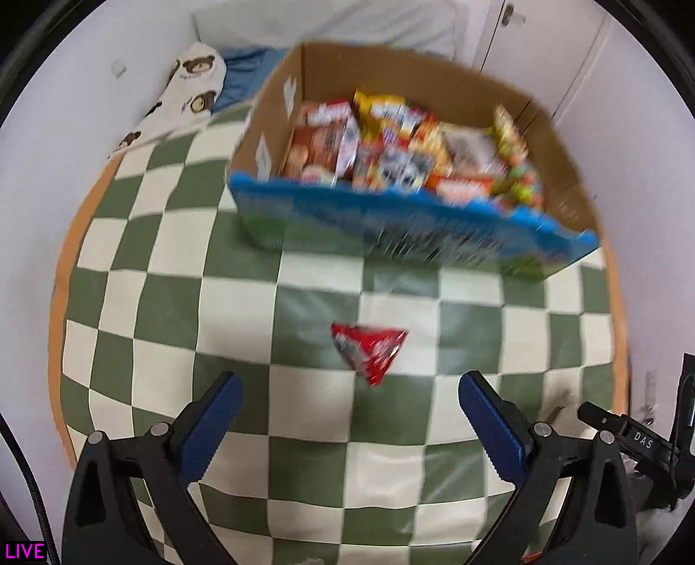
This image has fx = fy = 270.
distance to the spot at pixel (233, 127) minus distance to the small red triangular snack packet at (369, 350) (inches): 2.6
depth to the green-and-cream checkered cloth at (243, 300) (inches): 9.2
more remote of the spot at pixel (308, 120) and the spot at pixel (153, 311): spot at pixel (308, 120)
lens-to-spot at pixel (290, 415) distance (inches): 8.9
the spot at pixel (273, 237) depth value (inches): 8.3
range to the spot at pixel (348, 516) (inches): 8.1
